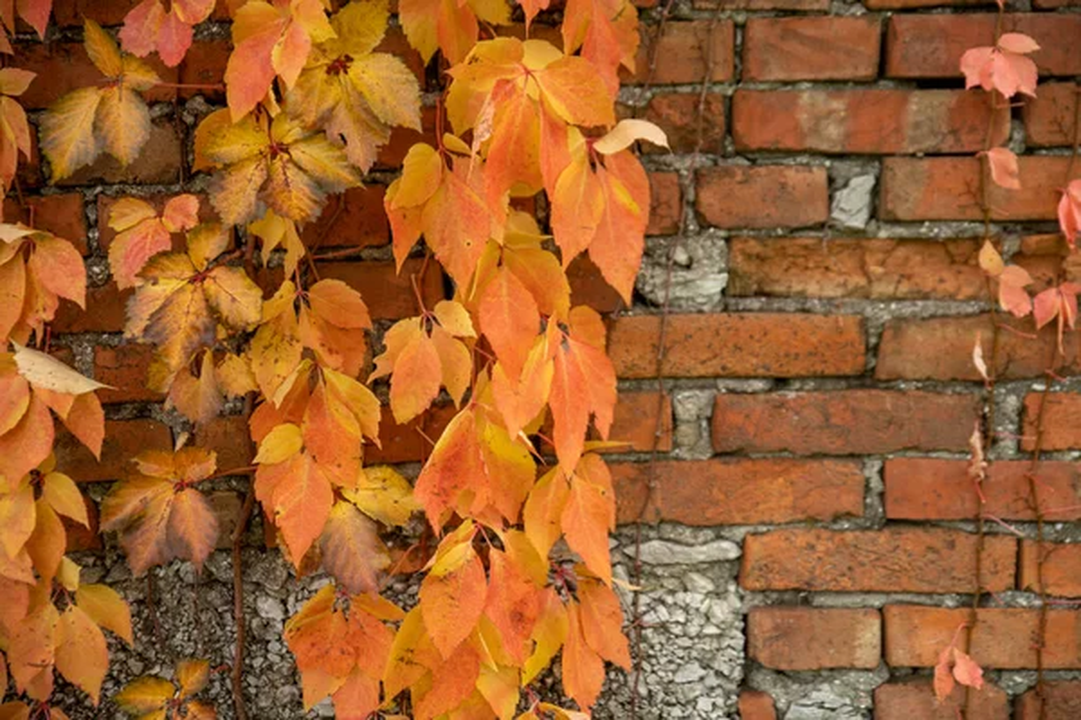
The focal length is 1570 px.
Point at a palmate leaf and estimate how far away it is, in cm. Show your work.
Position in the image: (271, 168)
Edge pixels: (199, 152), (359, 182)
Span in pixels = √((359 - 199)² + (182 - 152)²) = 163 px
Actual span ≈ 13.8 cm
Distance from the camera = focal length · actual span / span in pixels = 1570 · 13.8 / 163 = 132.9 cm
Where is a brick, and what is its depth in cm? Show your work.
Position in the image: (876, 560)
Edge pixels: (743, 560), (1013, 560)
Span in pixels = 1013 - 743 = 270 px
Actual span ≈ 26.2 cm
Distance from the camera = focal length · actual span / span in pixels = 1570 · 26.2 / 270 = 152.3 cm
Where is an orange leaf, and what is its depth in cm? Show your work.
Position in the image: (591, 515)
Edge pixels: (588, 456), (600, 578)
Span in pixels = √((600 - 588)² + (578 - 456)²) = 123 px
Actual span ≈ 10.6 cm
Distance from the camera = focal length · actual span / span in pixels = 1570 · 10.6 / 123 = 135.3 cm
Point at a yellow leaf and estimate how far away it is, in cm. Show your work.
Position in the image: (352, 549)
Edge pixels: (336, 503), (368, 591)
Span in pixels = √((368 - 336)² + (591 - 503)²) = 94 px
Actual span ≈ 8.3 cm
Distance from the camera = focal length · actual span / span in pixels = 1570 · 8.3 / 94 = 138.6 cm
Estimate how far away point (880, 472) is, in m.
1.519
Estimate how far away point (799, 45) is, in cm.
146.6
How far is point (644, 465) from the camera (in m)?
1.519
